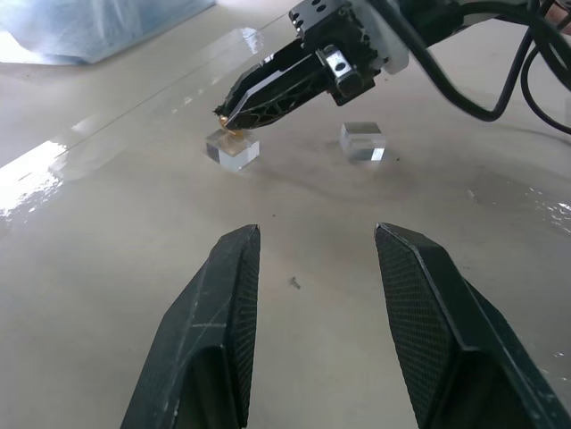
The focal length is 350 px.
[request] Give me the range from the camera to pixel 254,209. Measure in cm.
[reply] 23.9 cm
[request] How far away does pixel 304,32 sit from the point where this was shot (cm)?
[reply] 19.7 cm
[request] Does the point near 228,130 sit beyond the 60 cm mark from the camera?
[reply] No
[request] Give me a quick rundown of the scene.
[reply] Two dark gripper fingers come up from the bottom edge over a shiny grey-beige surface. Further back, a black robotic gripper with cables is at a clear block, and more clear material sits nearby. A bluish translucent sheet or bag is in the top left, and light reflects off the surface at the left.
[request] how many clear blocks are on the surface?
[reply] Two
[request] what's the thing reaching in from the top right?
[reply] Another robot arm's gripper
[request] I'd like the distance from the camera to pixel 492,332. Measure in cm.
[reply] 6.1 cm
